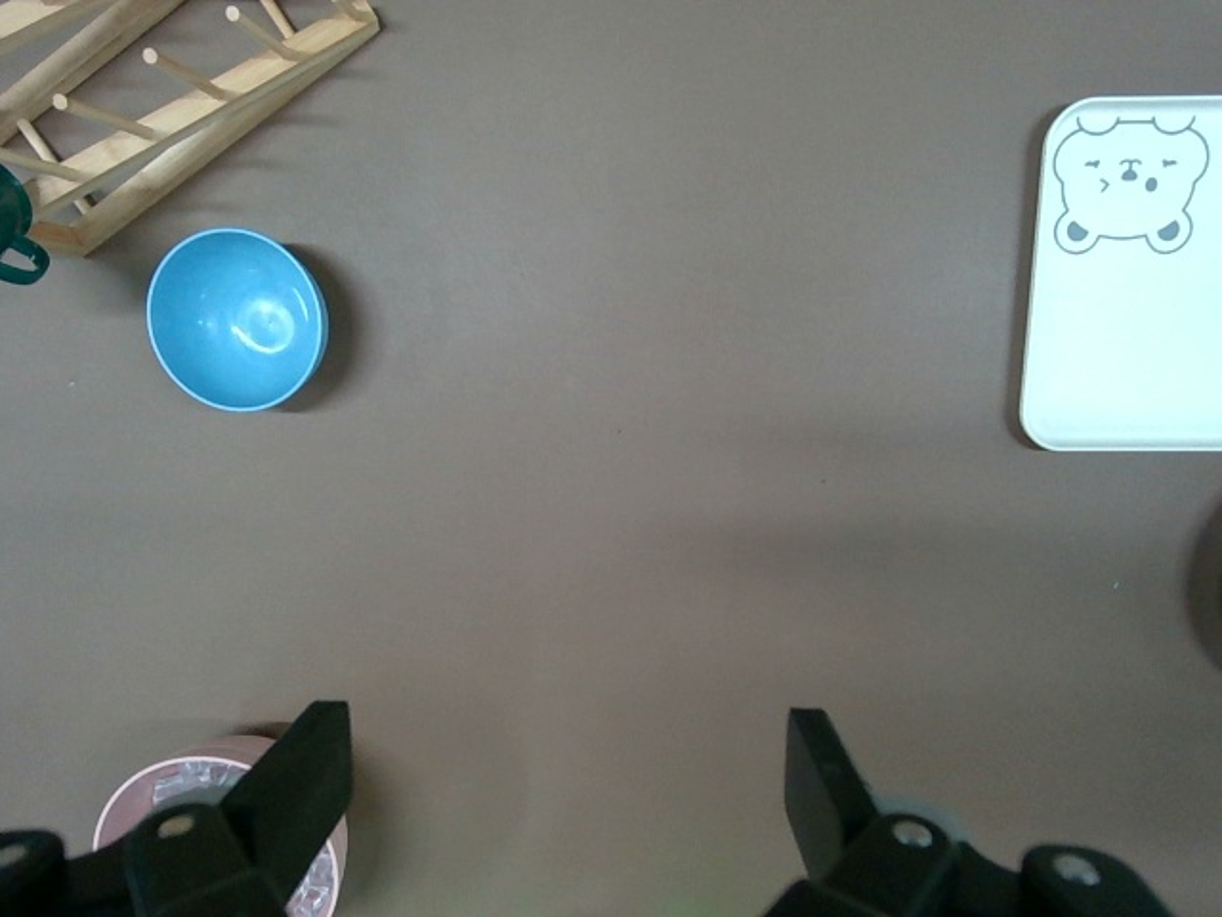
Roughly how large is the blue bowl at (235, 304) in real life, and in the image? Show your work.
Actual size ≈ 13.3 cm
Edge pixels: (174, 380), (295, 259)
Size in pixels = √((295 − 174)² + (380 − 259)²) = 171 px
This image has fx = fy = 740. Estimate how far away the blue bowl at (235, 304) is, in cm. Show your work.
Distance = focal length × actual size ÷ size in pixels = 740 × 13.3 ÷ 171 = 57.6 cm
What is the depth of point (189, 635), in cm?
64.6
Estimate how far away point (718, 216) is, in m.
0.578
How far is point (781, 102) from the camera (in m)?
0.563
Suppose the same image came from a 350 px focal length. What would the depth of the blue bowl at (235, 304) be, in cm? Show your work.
Distance = focal length × actual size ÷ size in pixels = 350 × 13.3 ÷ 171 = 27.2 cm
